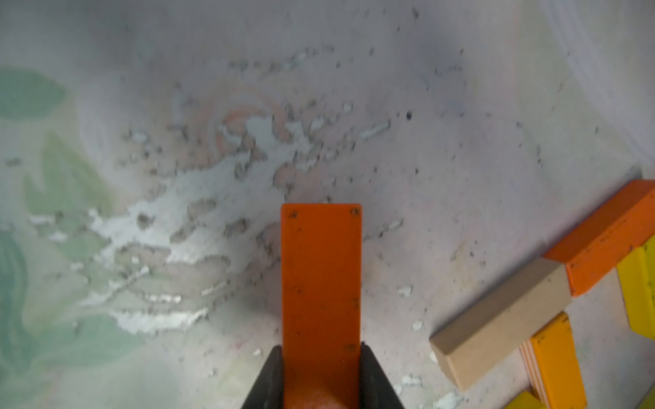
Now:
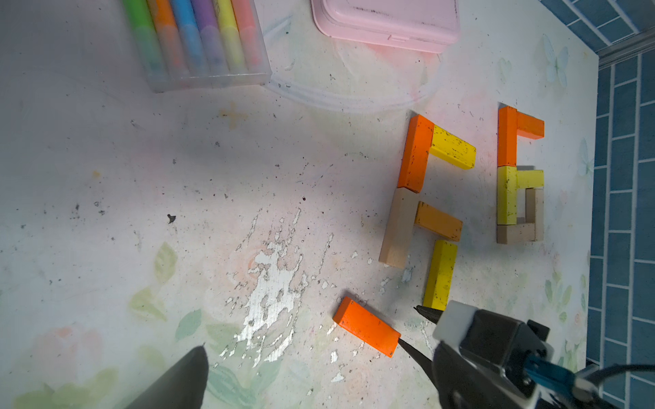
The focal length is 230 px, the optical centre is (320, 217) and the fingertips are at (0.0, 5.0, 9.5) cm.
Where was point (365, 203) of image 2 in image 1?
[484, 228]
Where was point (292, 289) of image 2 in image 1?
[265, 240]
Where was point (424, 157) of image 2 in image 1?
[621, 251]
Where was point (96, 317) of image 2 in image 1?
out of view
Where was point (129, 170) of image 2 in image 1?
out of view
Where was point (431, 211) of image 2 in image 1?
[564, 343]
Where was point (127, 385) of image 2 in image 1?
out of view
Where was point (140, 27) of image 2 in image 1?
out of view
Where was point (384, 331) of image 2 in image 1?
out of view
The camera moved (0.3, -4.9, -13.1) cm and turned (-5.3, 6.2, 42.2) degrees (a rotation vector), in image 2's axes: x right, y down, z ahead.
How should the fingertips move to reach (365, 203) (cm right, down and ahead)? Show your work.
Match in image 1: (484, 228)
Lens distortion: small
Corrected for the turn = (484, 228) rotated by (5.3, -6.2, -42.2) degrees = (414, 109)
Shift in y = 109 - 203 = -94 px
Pixels from centre = 109 - 217 = -108 px
Depth = (focal length × move down - pixels from centre × move ahead) / shift = (230 × (-4.9) - (-108) × (-13.1)) / (-94) = (-1127 - 1414.8) / (-94) = -2541.8 / (-94) = 27.0 cm
Right of the camera ≈ 5.2 cm
Down from the camera ≈ -1.5 cm
Offset = (right, down, depth) - fingertips = (5.2, -1.5, 27.0) - (0.0, 5.0, 9.5) = (5.2, -6.5, 17.5) cm
Between the fingers? no
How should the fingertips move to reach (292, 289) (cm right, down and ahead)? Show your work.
Match in image 1: (265, 240)
Lens distortion: small, but non-square pixels can throw off triangulation
Estimated depth ≈ 23.3 cm
Right of the camera ≈ -2.8 cm
Down from the camera ≈ 6.8 cm
Offset = (right, down, depth) - fingertips = (-2.8, 6.8, 23.3) - (0.0, 5.0, 9.5) = (-2.8, 1.8, 13.8) cm
Between the fingers? no
